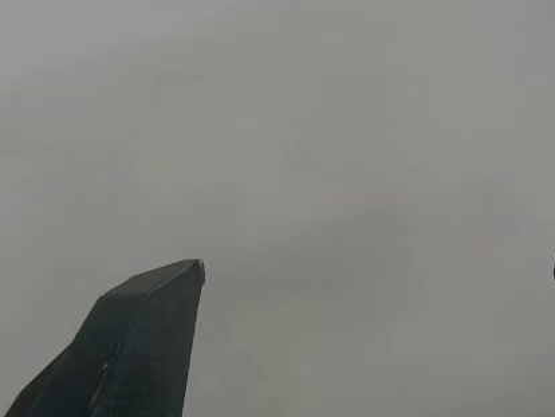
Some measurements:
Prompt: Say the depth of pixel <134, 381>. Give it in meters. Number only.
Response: 0.067

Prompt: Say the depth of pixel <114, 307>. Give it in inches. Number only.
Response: 2.9

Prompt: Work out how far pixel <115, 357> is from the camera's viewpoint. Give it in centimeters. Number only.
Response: 6.5

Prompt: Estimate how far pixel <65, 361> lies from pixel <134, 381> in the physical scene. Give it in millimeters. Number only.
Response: 9

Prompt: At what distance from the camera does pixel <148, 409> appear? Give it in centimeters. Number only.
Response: 7.0

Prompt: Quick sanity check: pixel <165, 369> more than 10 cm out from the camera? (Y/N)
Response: N

